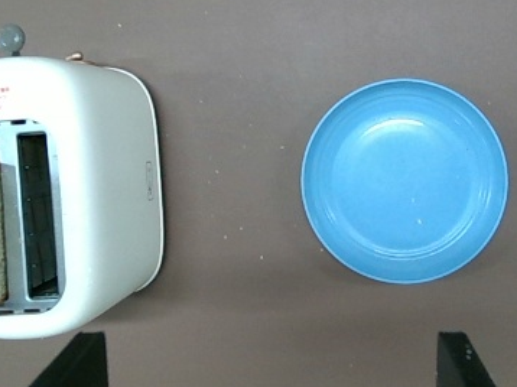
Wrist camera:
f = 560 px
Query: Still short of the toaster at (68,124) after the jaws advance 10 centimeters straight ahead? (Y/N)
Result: Y
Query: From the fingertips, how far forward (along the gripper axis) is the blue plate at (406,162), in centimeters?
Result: Still 39.3 centimeters.
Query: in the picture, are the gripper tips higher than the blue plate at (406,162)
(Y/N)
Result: N.
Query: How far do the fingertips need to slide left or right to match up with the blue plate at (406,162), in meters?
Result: Around 0.106 meters to the right.
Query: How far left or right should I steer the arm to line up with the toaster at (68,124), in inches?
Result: 6.9 inches to the left to line up with the toaster at (68,124).
